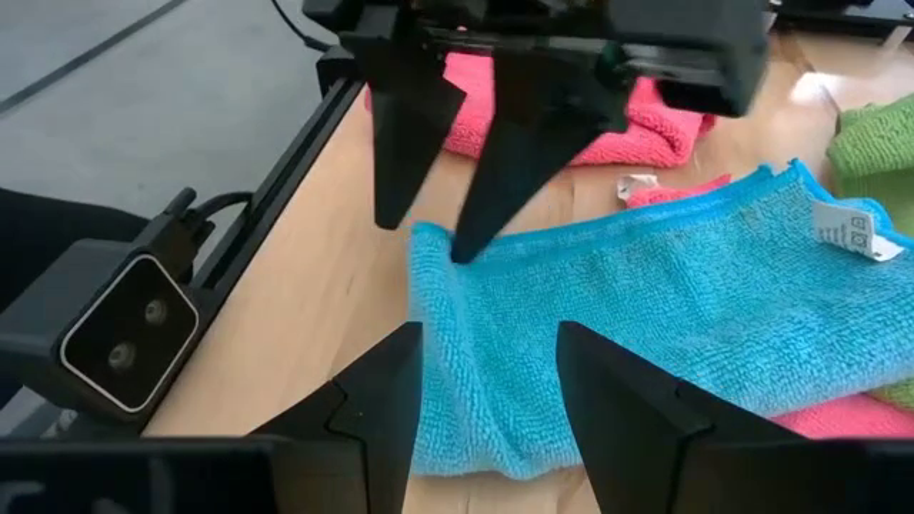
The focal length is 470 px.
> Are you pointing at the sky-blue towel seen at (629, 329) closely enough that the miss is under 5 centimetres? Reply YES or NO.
NO
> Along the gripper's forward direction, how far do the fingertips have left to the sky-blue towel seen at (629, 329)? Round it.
Around 3 inches to go.
